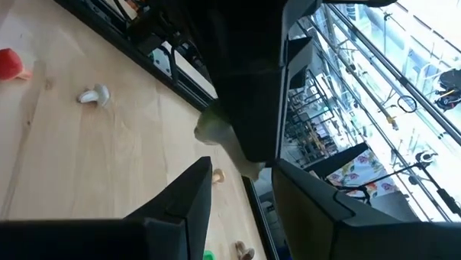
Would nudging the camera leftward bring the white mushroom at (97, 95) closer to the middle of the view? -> Yes
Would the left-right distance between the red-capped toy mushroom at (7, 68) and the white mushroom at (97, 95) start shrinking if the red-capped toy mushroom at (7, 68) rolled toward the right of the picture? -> Yes
